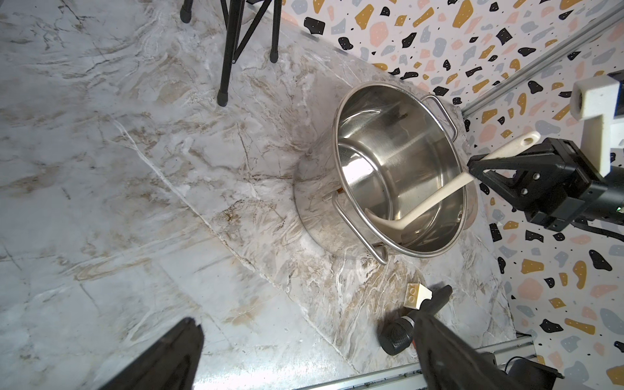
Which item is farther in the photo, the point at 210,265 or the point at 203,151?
the point at 203,151

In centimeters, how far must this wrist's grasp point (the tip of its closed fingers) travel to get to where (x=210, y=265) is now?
27.7

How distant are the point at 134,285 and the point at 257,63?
433 mm

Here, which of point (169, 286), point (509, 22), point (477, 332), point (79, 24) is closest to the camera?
point (169, 286)

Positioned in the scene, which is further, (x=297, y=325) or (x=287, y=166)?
(x=287, y=166)

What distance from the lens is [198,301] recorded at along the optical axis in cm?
30.9

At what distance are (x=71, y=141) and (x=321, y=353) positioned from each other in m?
0.467

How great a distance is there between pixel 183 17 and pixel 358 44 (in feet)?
1.459

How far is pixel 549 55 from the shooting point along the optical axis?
644 mm

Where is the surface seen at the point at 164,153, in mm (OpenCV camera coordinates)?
(-223, -72, 339)

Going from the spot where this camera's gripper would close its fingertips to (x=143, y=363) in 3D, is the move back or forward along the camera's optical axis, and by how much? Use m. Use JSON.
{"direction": "back", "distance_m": 0.027}

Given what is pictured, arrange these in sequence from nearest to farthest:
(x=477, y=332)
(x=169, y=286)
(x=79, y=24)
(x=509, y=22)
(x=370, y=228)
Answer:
(x=370, y=228), (x=169, y=286), (x=79, y=24), (x=477, y=332), (x=509, y=22)

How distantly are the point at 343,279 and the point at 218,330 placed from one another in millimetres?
224

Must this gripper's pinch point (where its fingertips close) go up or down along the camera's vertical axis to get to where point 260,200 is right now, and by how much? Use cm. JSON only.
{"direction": "up", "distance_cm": 5.5}

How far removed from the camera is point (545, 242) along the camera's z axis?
24.55 inches

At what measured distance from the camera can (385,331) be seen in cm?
41.0

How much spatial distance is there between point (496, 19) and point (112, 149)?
2.911ft

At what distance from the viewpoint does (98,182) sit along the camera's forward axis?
0.968 ft

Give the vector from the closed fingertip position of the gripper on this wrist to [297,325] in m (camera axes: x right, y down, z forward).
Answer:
(-0.018, 0.137, 0.264)

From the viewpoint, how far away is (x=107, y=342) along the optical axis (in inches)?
10.22

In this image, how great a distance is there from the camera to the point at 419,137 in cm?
43.0

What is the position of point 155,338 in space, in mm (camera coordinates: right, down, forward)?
(-195, 161, 279)

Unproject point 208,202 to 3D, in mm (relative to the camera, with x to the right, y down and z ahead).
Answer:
(-159, -1, 348)

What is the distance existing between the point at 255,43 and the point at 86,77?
0.987 ft

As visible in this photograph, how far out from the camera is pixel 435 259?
0.541 meters

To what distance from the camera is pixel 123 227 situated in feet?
0.964
